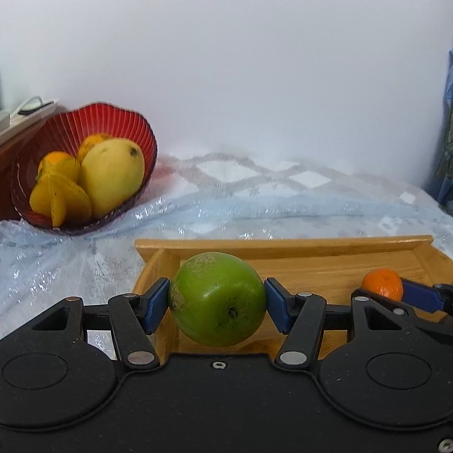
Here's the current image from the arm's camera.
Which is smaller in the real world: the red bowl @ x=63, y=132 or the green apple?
green apple
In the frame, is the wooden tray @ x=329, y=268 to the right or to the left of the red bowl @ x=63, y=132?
right
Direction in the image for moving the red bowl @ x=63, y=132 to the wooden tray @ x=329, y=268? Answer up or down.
down
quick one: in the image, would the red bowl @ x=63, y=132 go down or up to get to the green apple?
down
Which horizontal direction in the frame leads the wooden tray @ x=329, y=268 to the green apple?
left
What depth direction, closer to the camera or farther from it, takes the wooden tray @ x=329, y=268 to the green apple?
closer
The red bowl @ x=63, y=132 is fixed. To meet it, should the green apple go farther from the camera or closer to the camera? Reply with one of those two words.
farther
